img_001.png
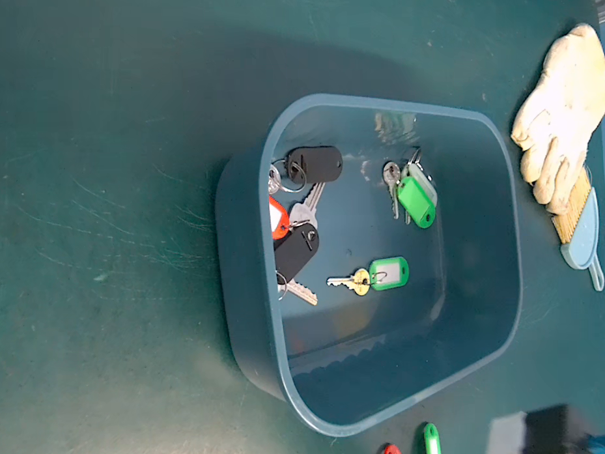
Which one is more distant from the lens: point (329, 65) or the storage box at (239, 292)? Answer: point (329, 65)
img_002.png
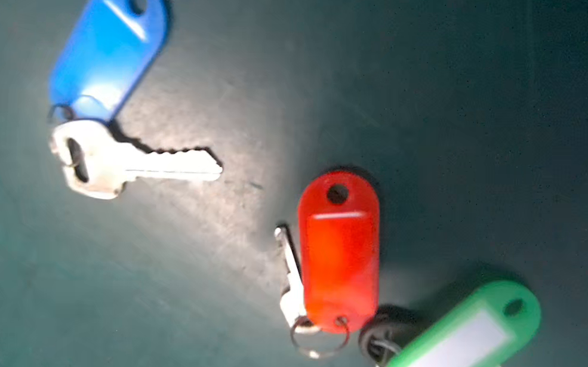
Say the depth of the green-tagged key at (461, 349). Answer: approx. 11.9 cm
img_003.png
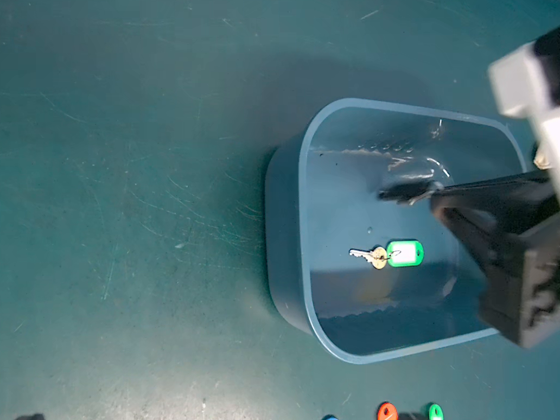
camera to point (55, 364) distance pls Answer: approx. 20.3 cm
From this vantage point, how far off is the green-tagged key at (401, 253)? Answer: approx. 35.9 cm
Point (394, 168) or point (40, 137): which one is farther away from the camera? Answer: point (394, 168)
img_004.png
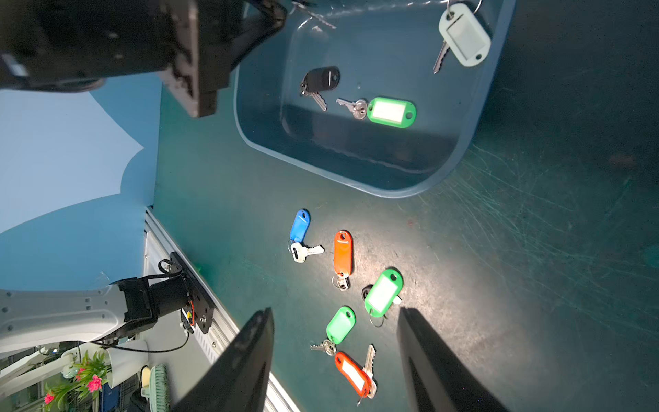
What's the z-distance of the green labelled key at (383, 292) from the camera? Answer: approx. 22.7 cm
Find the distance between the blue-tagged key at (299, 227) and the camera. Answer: approx. 29.8 cm
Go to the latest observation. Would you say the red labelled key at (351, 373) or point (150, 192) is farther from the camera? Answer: point (150, 192)
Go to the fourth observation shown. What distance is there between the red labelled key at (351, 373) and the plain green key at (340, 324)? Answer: approx. 4.9 cm
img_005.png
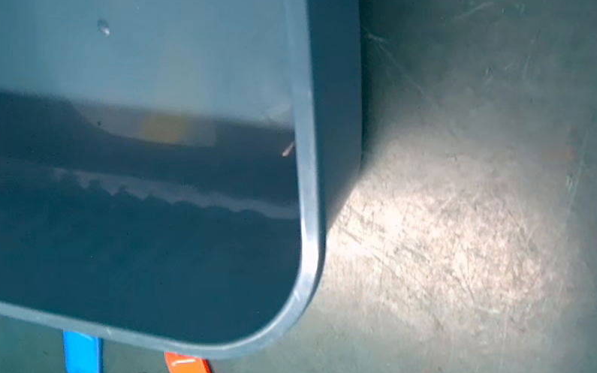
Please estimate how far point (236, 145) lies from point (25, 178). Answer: approx. 11.5 cm
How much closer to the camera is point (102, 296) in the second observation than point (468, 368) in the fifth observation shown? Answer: 7.2 cm
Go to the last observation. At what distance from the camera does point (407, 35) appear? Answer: approx. 17.2 cm
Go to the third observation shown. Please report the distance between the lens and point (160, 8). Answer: approx. 24.6 cm
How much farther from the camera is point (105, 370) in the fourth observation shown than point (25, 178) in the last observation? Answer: 34.9 cm
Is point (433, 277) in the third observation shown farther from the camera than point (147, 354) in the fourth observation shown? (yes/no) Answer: no
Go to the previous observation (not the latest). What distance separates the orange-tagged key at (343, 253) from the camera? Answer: approx. 25.8 cm
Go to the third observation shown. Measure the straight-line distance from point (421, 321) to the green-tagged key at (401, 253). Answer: approx. 5.7 cm
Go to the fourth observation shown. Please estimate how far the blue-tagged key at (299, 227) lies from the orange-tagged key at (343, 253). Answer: approx. 7.1 cm
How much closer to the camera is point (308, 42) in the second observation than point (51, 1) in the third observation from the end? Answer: 10.2 cm
